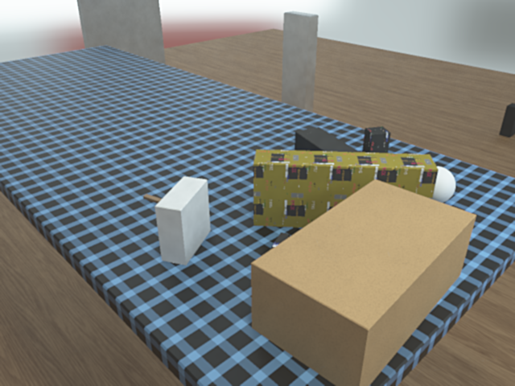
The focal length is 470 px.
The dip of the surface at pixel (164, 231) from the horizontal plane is 90°.
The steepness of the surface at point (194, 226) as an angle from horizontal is 90°.
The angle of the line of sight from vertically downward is 60°.
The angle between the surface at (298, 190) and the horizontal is 90°.
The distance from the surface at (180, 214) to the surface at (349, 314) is 24.0 cm.
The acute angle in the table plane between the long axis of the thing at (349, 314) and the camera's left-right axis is 48°.
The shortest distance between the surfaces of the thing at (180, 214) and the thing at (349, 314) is 13.2 cm.
